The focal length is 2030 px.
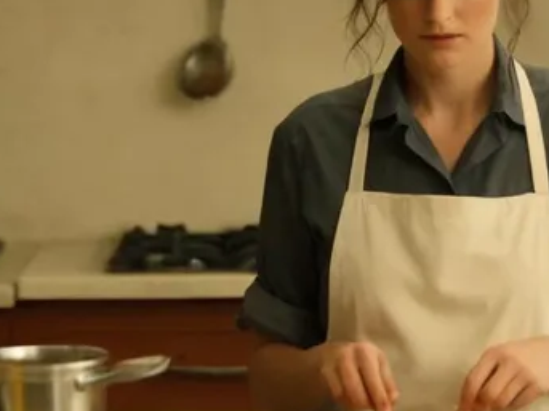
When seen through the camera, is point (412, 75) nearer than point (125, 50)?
Yes

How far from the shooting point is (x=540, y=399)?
107 inches

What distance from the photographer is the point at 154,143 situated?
15.5 feet

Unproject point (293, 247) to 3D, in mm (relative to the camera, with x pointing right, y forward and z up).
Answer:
(27, 2886, -59)

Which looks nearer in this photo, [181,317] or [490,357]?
[490,357]

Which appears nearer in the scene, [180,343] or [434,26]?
[434,26]

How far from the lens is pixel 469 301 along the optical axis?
2.81m

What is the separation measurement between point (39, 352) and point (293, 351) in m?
0.41

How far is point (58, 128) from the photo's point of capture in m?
4.71

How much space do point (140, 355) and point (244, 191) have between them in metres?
0.70

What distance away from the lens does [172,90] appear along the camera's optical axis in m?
4.71

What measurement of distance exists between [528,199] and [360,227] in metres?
0.24

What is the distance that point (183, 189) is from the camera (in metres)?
4.74

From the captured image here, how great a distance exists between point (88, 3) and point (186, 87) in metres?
0.29

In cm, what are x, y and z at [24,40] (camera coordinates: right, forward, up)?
(-57, 469, 38)

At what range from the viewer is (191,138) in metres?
4.72

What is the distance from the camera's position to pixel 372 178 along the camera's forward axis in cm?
286

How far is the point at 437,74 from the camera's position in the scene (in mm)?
2805

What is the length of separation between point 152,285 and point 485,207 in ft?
4.66

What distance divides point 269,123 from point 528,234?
1.97 meters

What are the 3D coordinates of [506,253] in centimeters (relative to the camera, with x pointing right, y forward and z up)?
(32, 278, -7)
